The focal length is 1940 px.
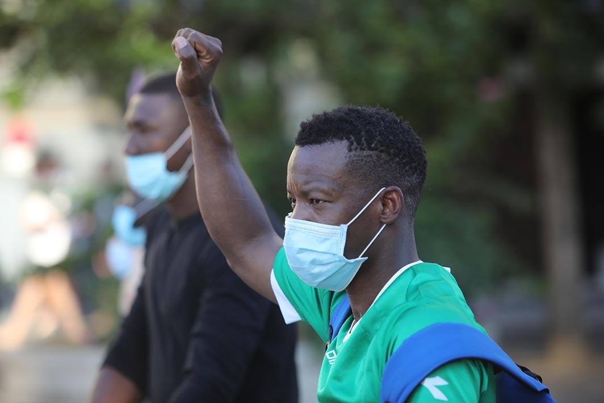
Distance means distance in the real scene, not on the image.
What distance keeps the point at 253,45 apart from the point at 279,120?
877 mm

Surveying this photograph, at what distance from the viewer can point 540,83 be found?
18.8m

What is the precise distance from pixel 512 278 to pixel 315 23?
501 centimetres

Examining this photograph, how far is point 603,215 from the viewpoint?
89.0ft

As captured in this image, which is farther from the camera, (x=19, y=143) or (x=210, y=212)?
(x=19, y=143)

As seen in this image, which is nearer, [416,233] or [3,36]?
[3,36]

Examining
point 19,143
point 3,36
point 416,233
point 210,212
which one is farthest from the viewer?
point 19,143

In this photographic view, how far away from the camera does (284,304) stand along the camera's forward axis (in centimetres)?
525

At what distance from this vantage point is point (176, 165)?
720cm

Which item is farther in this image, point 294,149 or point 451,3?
point 451,3

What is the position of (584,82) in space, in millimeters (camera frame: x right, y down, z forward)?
(2725, -1150, 18766)

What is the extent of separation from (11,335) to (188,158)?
56.4 ft

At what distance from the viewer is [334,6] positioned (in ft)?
52.1

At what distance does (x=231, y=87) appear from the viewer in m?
19.0

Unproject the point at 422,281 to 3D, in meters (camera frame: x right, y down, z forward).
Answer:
(0.27, 0.18, 4.39)

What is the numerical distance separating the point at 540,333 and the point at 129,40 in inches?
369

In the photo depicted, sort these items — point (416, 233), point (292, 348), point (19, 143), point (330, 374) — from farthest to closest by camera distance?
1. point (19, 143)
2. point (416, 233)
3. point (292, 348)
4. point (330, 374)

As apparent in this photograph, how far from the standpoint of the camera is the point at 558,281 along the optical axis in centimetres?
1944

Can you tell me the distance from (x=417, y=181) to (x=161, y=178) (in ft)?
8.77

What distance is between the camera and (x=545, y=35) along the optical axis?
17375mm

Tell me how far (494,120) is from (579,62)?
47.0 inches

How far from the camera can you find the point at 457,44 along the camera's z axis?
15.6 metres

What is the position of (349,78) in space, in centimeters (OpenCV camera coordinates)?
(37, -96, 1529)
